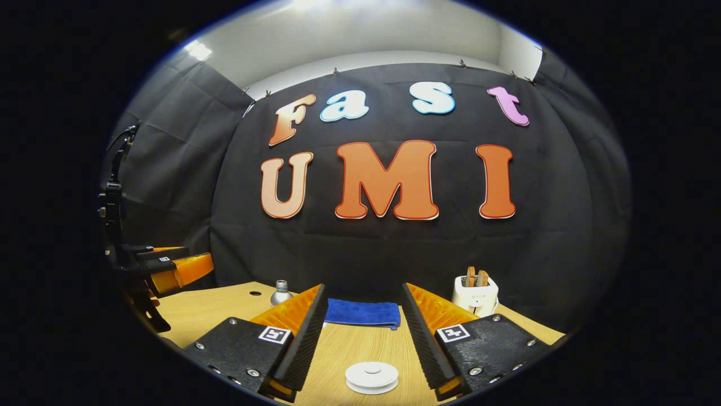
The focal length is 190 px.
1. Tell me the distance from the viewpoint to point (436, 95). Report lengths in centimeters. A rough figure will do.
60
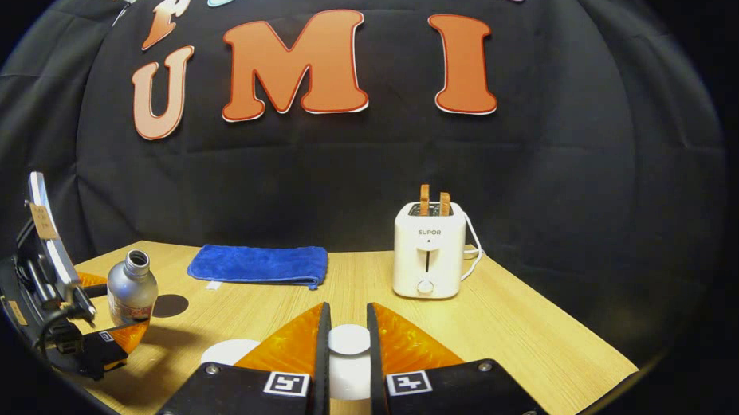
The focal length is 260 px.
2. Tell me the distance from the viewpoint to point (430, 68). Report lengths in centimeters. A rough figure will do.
47
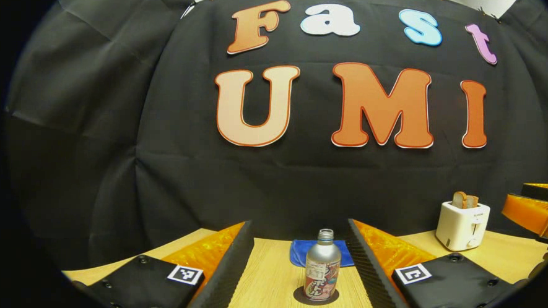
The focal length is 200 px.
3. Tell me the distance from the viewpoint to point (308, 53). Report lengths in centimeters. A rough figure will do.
64
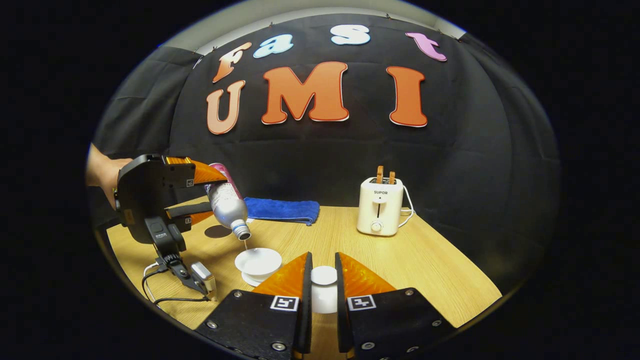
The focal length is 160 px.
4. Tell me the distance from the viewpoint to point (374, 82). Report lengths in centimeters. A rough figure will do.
45
